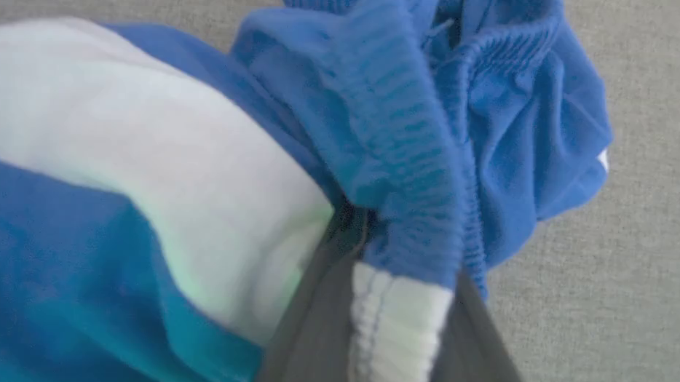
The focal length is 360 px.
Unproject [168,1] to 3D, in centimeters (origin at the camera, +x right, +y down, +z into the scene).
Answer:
(-7.6, -8.3, 15.7)

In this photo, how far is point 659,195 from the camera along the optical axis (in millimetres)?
145

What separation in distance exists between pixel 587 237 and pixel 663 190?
0.043 meters

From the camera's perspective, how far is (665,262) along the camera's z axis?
14.4 centimetres

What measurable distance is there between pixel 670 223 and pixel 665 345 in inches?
2.07

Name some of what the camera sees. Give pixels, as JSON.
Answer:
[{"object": "gathered waistband", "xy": [395, 153]}, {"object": "garment", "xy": [526, 116]}]

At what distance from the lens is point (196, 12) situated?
0.511 feet

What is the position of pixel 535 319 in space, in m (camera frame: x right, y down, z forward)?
(0.079, 0.052, 0.143)

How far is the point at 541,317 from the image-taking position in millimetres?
143

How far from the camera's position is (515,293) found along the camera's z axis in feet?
0.470

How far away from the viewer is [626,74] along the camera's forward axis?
0.148 meters

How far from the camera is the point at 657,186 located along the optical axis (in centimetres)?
14.5

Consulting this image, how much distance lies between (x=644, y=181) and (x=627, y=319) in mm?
60

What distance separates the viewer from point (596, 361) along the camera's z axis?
143 mm

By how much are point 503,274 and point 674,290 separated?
0.079m
